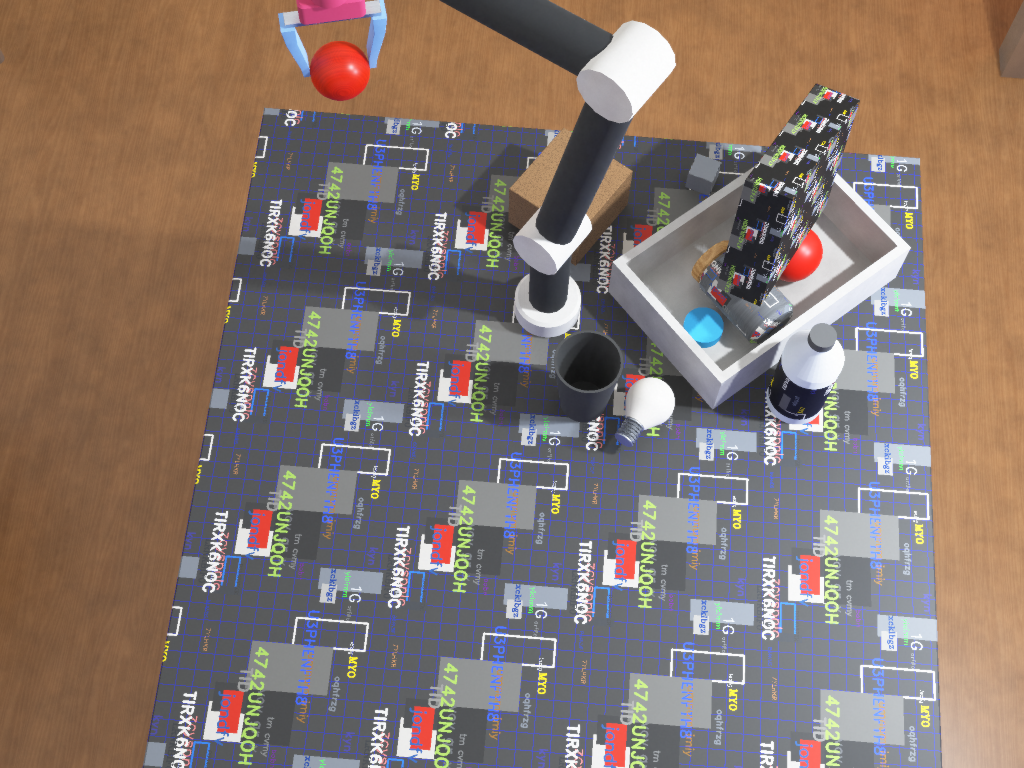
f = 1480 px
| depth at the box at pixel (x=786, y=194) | 1.58 metres. |
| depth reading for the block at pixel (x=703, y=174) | 1.87 metres. |
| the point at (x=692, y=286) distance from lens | 1.84 metres. |
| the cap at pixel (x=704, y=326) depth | 1.80 metres. |
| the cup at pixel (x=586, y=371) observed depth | 1.76 metres. |
